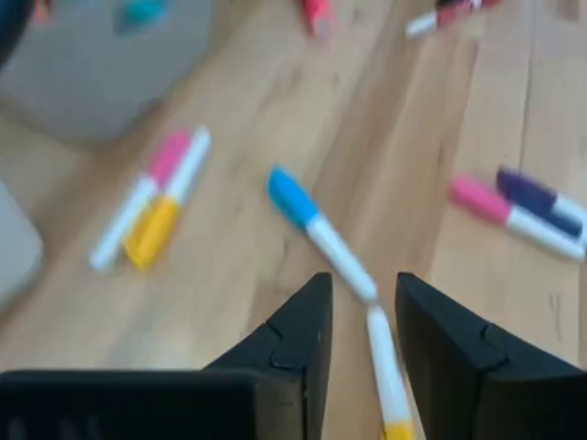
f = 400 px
Starting at the blue-capped white marker near (291, 199) and applying the offset to the pink marker near (476, 196) twice, on which side of the pink marker near (476, 196) do you land, left or right?
Right
Assuming grippers parked at each side edge of the image and the closer one picks things up, will the left gripper pick up the pink marker near (476, 196)?
No
